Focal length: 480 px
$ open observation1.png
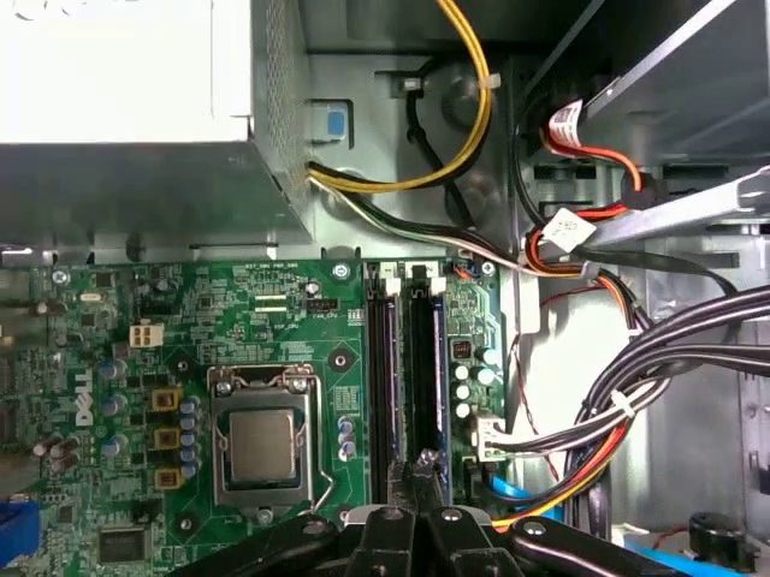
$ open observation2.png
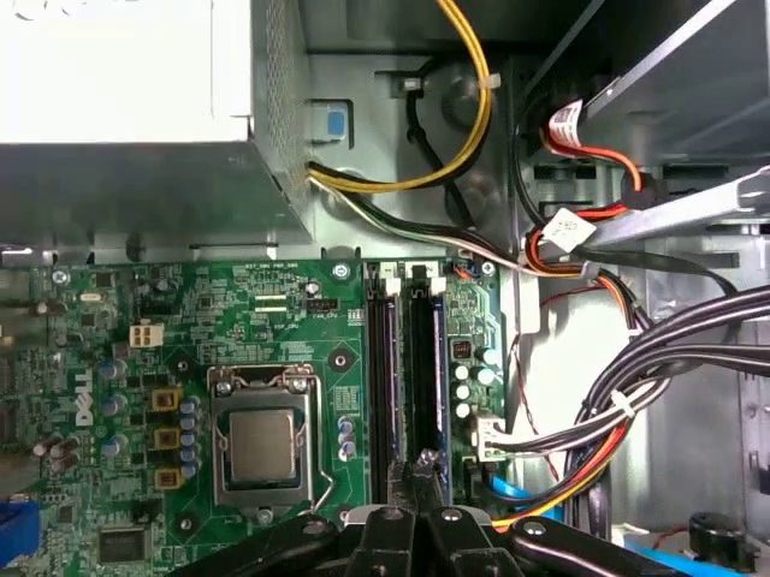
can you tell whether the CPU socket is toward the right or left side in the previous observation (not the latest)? left
